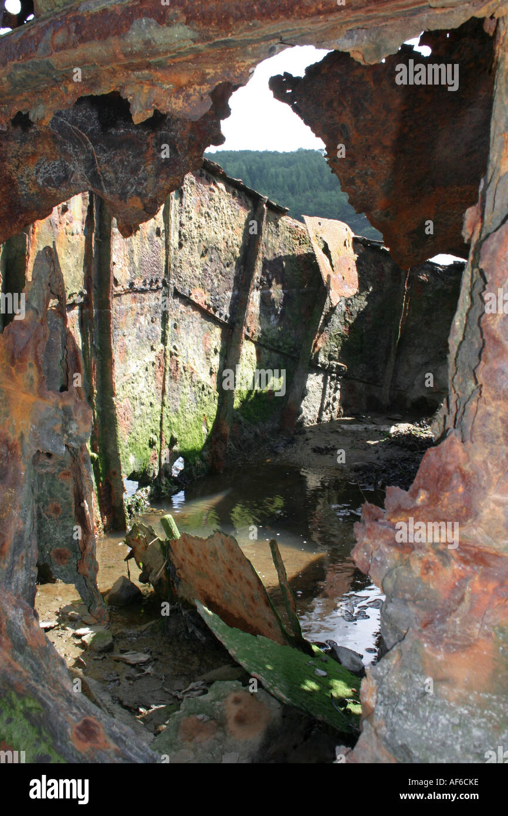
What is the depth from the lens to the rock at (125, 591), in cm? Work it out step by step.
Edge pixels: (130, 580), (108, 604)
Real size across the view: about 22.1 cm
Size in the image = sqrt((130 - 108)^2 + (604 - 580)^2) = 33 px
Focal length: about 620 px
Distance from the camera = focal length * real size / size in the image = 620 * 22.1 / 33 = 415.2 cm
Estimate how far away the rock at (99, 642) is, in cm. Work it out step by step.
Edge pixels: (80, 640), (113, 640)
Real size across the view: about 18.7 cm
Size in the image = 113 - 80 = 33 px
Distance from the camera = focal length * real size / size in the image = 620 * 18.7 / 33 = 351.3 cm
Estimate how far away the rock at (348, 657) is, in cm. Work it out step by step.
Edge pixels: (328, 646), (365, 669)
Real size across the view: about 24.4 cm
Size in the image = sqrt((365 - 328)^2 + (669 - 646)^2) = 44 px
Distance from the camera = focal length * real size / size in the image = 620 * 24.4 / 44 = 343.8 cm
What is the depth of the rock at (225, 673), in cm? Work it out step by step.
Edge pixels: (198, 679), (247, 674)
Real size across the view: about 25.2 cm
Size in the image = sqrt((247 - 198)^2 + (679 - 674)^2) = 49 px
Distance from the camera = focal length * real size / size in the image = 620 * 25.2 / 49 = 318.9 cm
